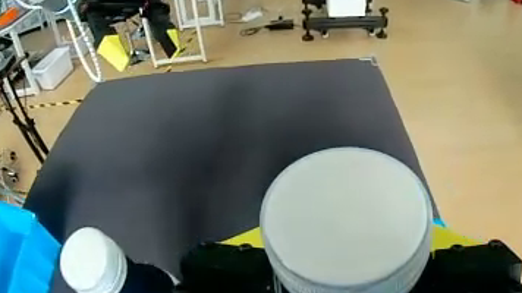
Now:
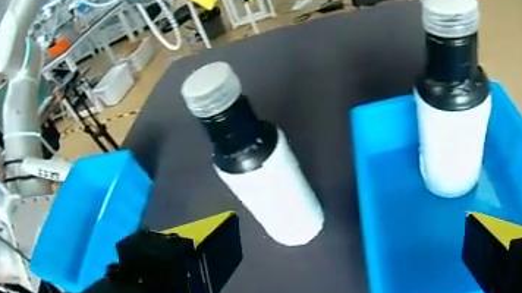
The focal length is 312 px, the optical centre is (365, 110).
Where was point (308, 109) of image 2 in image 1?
[224, 193]
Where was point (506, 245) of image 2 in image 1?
on the gripper
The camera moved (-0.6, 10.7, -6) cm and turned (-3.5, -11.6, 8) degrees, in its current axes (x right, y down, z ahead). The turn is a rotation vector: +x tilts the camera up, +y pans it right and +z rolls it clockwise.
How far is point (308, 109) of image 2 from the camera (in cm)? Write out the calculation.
Same point in image 1: (224, 193)
Lens distortion: too large to triangulate
Depth by eye ≈ 46.6 cm
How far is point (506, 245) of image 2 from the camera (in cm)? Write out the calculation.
Same point in image 1: it moves with the camera, so can't triangulate
Depth by eye ≈ 7.5 cm
